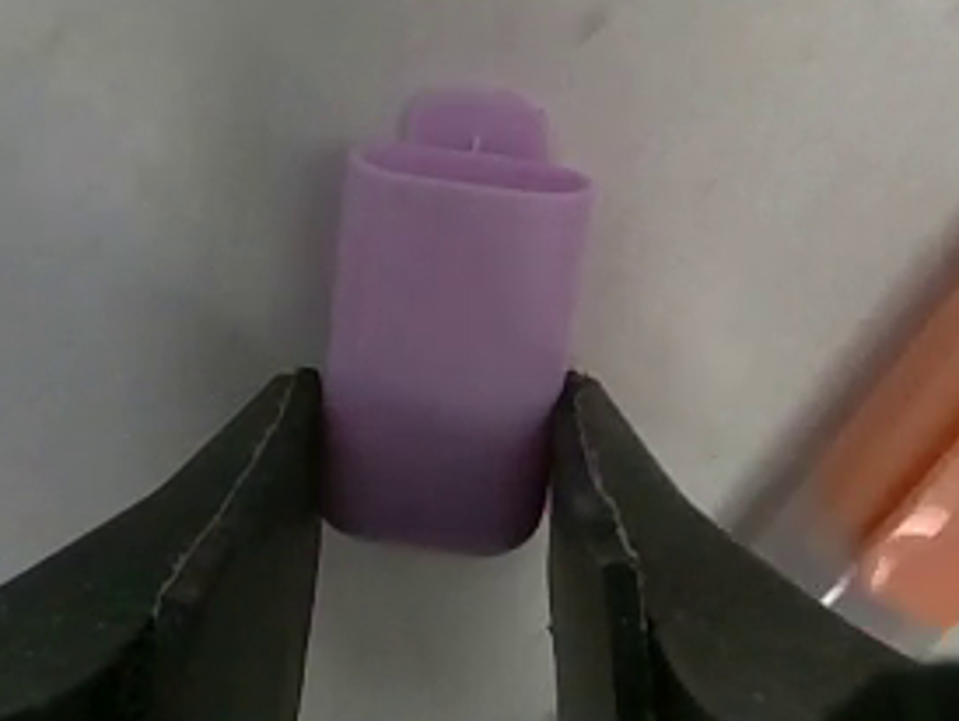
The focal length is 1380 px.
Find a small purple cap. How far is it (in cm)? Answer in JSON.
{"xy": [460, 225], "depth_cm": 12.7}
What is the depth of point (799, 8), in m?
0.138
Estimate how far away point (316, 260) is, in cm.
14.5
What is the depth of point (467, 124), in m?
0.138
